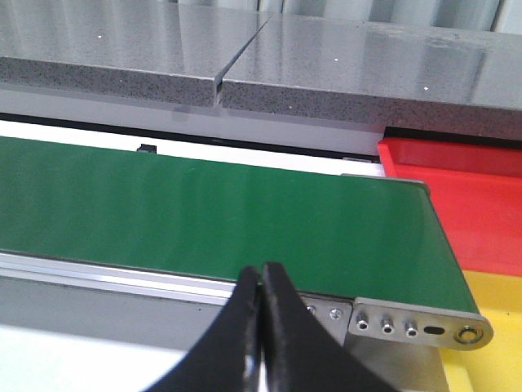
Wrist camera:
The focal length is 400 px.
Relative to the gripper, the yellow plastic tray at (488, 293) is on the right.
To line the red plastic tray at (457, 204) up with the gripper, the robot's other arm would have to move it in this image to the left.
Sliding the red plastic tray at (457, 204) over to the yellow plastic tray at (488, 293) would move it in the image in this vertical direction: down.
